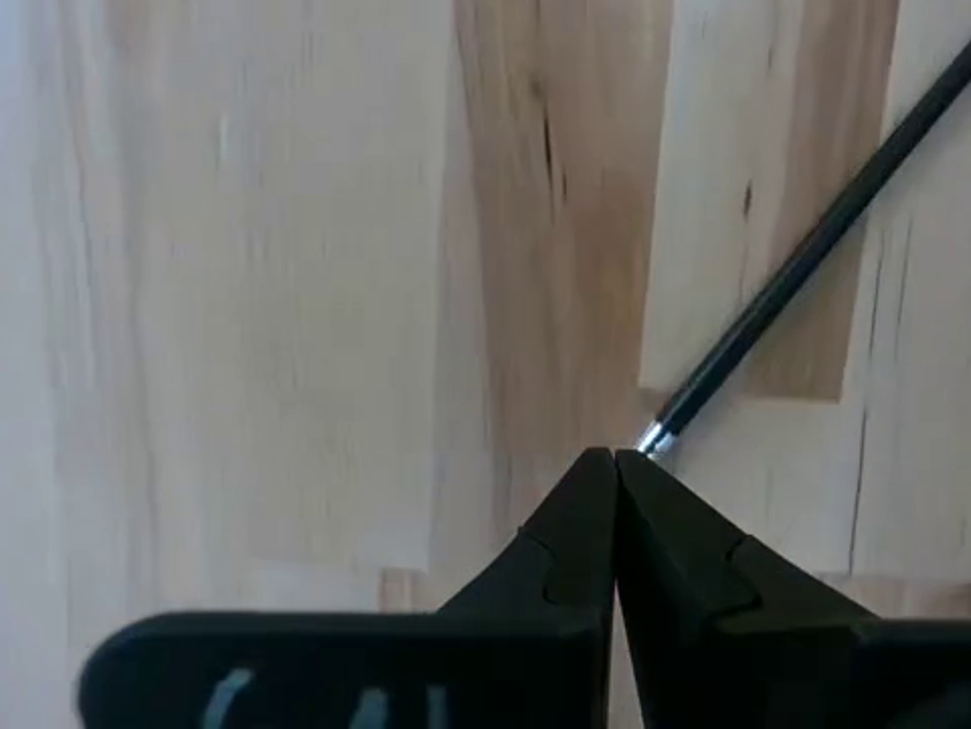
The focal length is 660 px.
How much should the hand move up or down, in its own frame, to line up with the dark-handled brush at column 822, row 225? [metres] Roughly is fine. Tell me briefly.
It's 0.04 metres up in the gripper's frame.
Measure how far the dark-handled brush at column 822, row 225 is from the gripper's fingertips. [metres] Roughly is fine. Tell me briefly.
approx 0.07 metres
